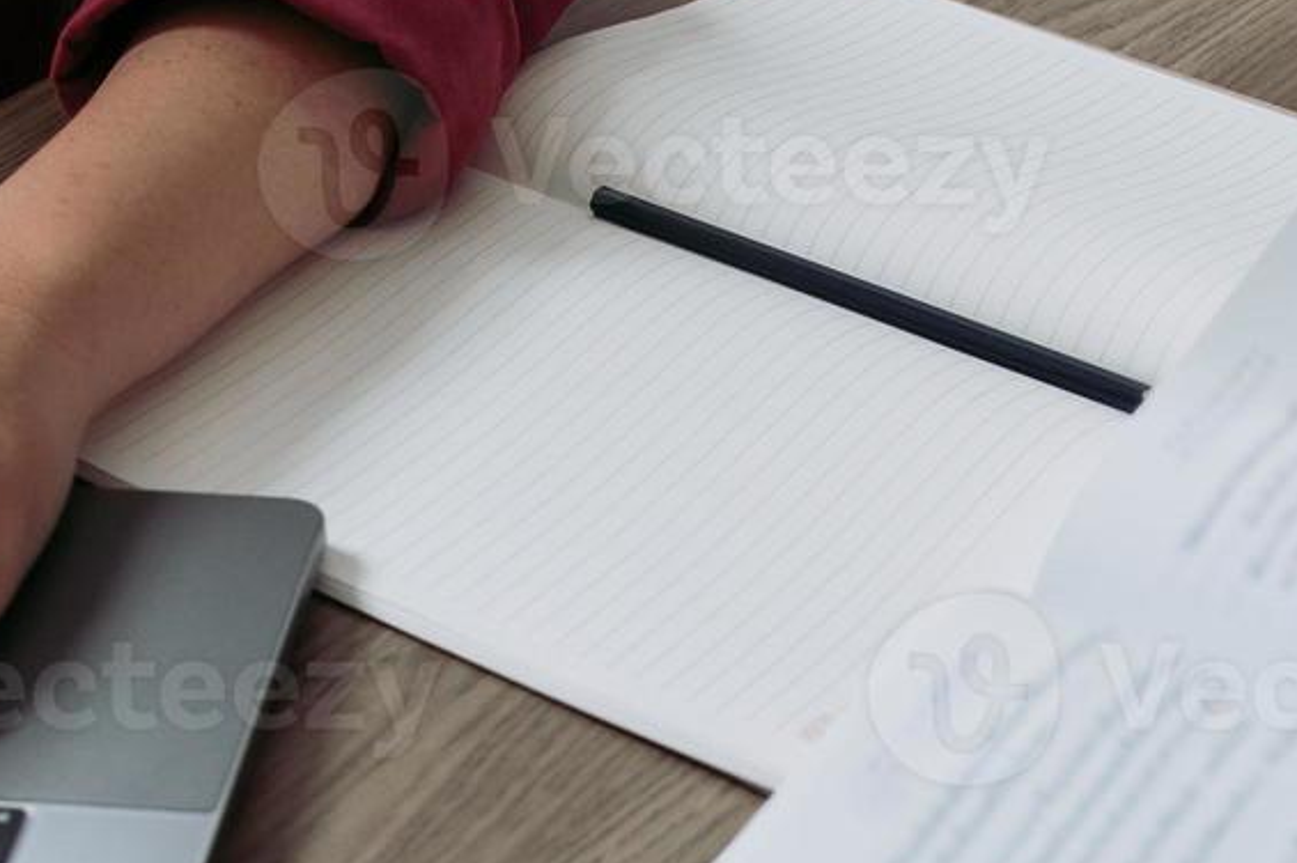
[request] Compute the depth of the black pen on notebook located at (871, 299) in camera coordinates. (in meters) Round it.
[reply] around 0.64 metres
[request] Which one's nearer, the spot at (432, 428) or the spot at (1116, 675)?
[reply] the spot at (1116, 675)
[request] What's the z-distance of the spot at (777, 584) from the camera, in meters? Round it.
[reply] around 0.57 metres
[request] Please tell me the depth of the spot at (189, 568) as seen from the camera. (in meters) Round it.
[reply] around 0.57 metres
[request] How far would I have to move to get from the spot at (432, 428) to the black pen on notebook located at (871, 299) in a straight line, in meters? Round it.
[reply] around 0.10 metres
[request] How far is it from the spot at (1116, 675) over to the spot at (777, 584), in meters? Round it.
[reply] around 0.08 metres
